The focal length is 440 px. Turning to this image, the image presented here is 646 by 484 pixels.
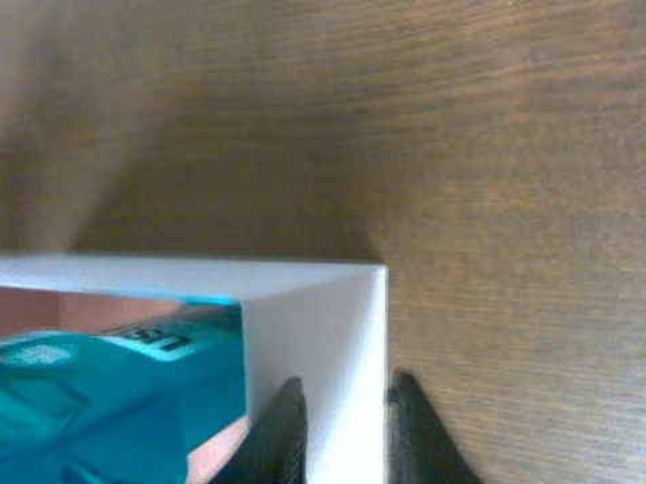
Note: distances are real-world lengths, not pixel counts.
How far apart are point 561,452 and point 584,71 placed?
128 millimetres

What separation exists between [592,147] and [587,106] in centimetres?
1.3

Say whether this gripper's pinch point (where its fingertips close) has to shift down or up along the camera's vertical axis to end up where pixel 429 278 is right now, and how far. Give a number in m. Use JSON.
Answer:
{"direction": "up", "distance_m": 0.021}

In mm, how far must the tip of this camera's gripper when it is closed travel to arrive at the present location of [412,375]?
80

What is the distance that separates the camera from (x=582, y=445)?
0.468ft

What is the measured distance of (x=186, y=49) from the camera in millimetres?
211

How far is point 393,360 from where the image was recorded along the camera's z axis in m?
0.170

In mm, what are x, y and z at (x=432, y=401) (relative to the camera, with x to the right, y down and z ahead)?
(41, 60, 163)

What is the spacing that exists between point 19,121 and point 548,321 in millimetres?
306

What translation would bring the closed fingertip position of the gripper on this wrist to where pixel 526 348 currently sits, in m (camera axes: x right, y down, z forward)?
(0.069, 0.003, 0.054)

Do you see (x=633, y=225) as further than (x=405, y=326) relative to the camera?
No

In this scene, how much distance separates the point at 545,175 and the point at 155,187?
17.6 cm

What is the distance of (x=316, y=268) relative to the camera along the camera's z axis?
0.168 m

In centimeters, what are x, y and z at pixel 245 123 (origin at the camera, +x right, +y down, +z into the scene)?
(-3.5, -5.4, 19.7)

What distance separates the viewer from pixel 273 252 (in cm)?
19.2

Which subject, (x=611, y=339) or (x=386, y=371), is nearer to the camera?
(x=611, y=339)

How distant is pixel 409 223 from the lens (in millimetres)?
166

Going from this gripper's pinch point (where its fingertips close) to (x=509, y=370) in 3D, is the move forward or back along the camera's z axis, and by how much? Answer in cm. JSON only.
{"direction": "forward", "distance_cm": 5.7}

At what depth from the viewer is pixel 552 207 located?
0.145m

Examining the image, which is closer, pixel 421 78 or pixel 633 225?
pixel 633 225

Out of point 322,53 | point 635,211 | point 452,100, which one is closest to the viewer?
point 635,211

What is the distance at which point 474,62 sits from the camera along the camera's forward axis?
15.4cm

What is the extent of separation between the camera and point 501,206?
151mm

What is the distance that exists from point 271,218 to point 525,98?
0.359ft

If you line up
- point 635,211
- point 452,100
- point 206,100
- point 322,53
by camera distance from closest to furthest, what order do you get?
point 635,211, point 452,100, point 322,53, point 206,100

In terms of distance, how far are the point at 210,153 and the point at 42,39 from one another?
0.145 m

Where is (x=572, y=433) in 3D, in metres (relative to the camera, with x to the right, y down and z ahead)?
(0.084, 0.064, 0.144)
